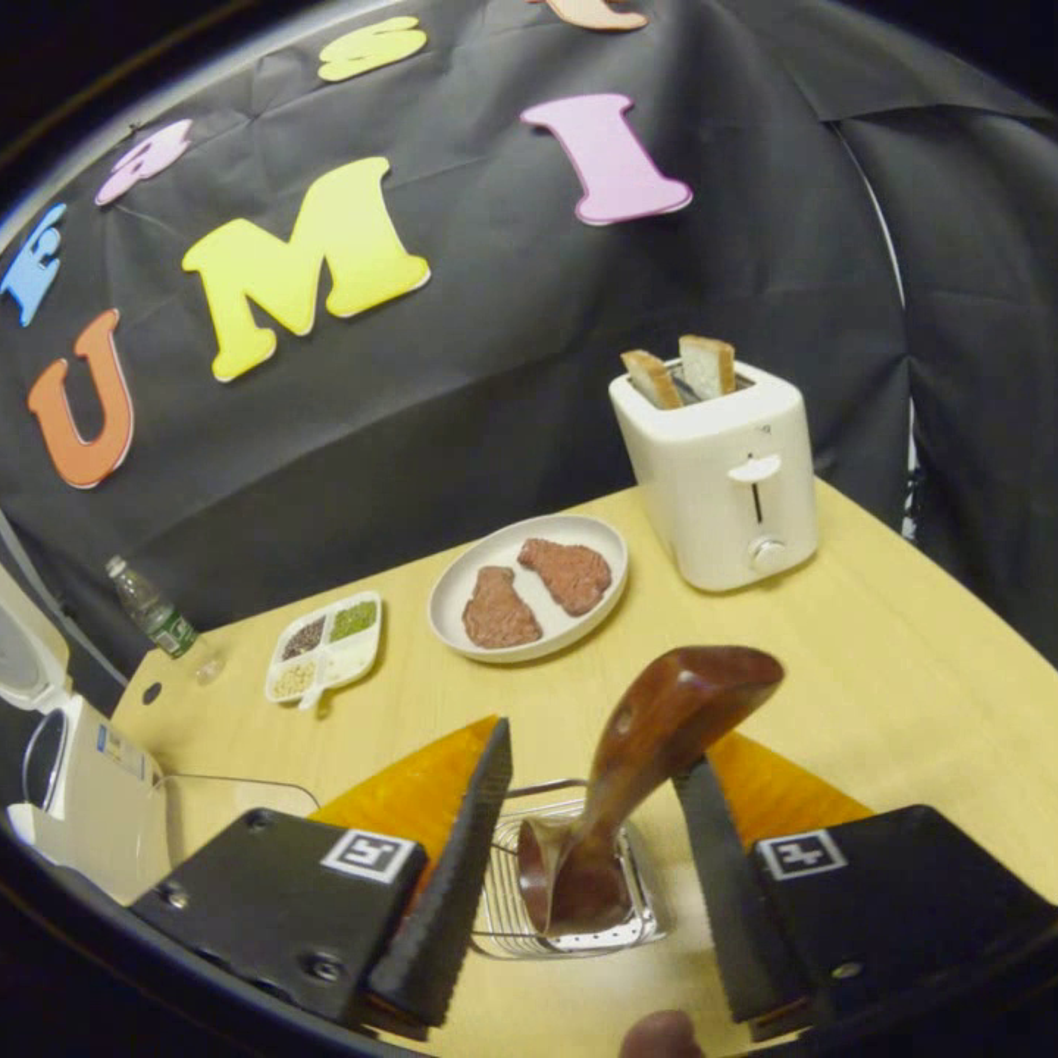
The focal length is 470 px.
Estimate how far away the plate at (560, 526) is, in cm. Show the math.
Actual size ≈ 20.8 cm
Opposite edges: (433, 628), (627, 551)
Size in the image = √((627 − 433)² + (628 − 551)²) = 209 px
Depth = focal length × actual size ÷ size in the image = 470 × 20.8 ÷ 209 = 46.8 cm
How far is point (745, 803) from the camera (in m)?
0.09
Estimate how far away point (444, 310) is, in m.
0.54
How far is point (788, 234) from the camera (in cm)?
53.9
